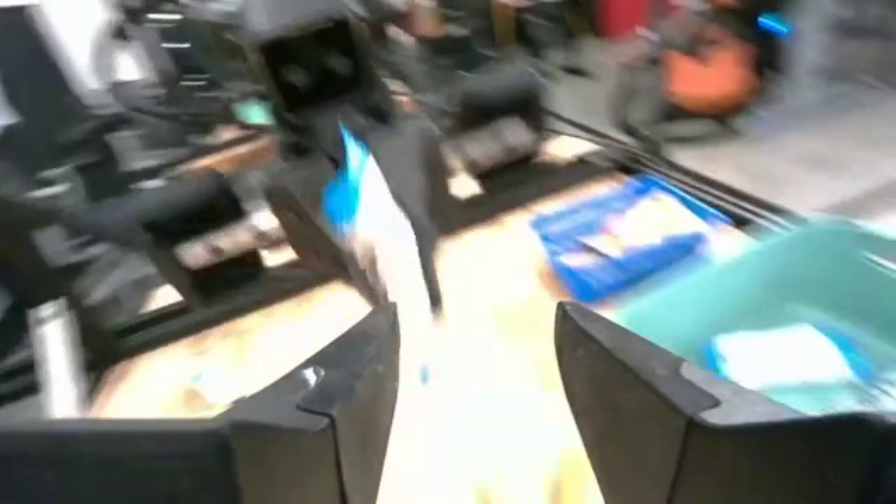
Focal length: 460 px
The blue basket seen at (595,279) stays where it is. Does the teal bin seen at (814,277) need to be moved left or right to reach it? left
gripper goes 4 in forward, fingertips short of the teal bin seen at (814,277)? Yes
